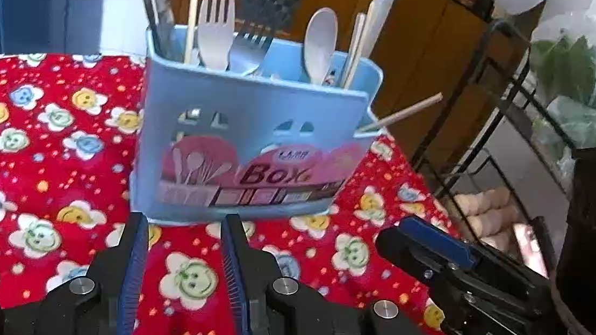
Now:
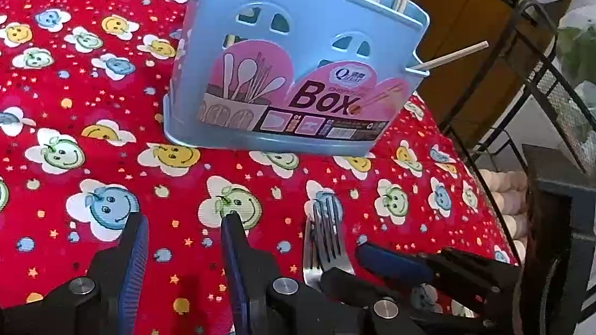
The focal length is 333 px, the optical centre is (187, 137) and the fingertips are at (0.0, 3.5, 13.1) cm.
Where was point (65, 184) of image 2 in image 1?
[45, 267]
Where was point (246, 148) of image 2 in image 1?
[204, 222]
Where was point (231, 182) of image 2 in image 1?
[189, 257]
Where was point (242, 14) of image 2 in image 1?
[185, 115]
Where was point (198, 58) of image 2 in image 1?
[150, 153]
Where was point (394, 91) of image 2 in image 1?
[345, 156]
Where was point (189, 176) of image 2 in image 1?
[151, 254]
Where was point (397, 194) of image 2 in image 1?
[357, 246]
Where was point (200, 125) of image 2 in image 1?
[161, 205]
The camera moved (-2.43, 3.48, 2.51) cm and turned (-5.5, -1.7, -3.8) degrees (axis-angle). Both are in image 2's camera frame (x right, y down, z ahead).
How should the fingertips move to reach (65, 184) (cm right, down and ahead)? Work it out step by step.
Same point in image 1: (45, 267)
Lens distortion: too large to triangulate
Depth by eye ≈ 18.2 cm
Right of the camera ≈ -7.1 cm
Down from the camera ≈ 2.8 cm
Offset = (right, down, depth) - fingertips = (-7.1, 2.8, 18.2) - (0.0, 3.5, 13.1) = (-7.1, -0.7, 5.1) cm
Would closing now pinch that exact spot? no
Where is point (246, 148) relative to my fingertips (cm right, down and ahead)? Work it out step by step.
Same point in image 1: (204, 222)
Lens distortion: small
With the camera's turn undone = (204, 222) rotated by (5.5, 1.7, 3.8) degrees = (209, 190)
Shift in y = 190 - 148 = 42 px
Pixels from centre = 190 - 137 = 53 px
Depth = (focal length · move down - pixels from centre · move ahead) / shift = (333 · 3.48 - 53 · 2.51) / 42 = (1158.84 - 133.03) / 42 = 1025.81 / 42 = 24.4 cm
Right of the camera = (x - centre x) · depth / focal length = (246 - 187) · 24.4 / 333 = 4.3 cm
Down from the camera = (y - centre y) · depth / focal length = (148 - 137) · 24.4 / 333 = 0.8 cm
Offset = (right, down, depth) - fingertips = (4.3, 0.8, 24.4) - (0.0, 3.5, 13.1) = (4.3, -2.7, 11.3) cm
Would closing now pinch that exact spot? no
